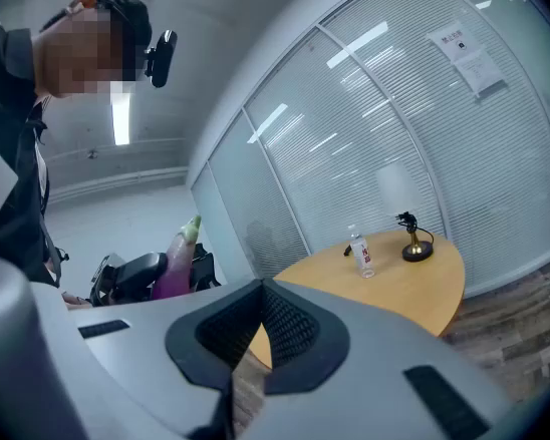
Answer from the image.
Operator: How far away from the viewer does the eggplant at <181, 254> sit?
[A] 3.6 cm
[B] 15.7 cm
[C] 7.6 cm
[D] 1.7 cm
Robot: [B] 15.7 cm
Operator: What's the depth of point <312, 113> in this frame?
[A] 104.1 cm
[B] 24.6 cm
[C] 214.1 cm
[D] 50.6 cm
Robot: [A] 104.1 cm
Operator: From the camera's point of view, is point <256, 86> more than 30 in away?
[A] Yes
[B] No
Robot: [A] Yes
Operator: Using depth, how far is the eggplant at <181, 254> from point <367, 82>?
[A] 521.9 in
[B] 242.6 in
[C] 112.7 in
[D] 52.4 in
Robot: [D] 52.4 in
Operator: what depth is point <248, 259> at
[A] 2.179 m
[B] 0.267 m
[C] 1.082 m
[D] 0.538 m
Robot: [A] 2.179 m
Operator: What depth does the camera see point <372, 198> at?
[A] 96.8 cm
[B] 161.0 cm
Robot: [A] 96.8 cm
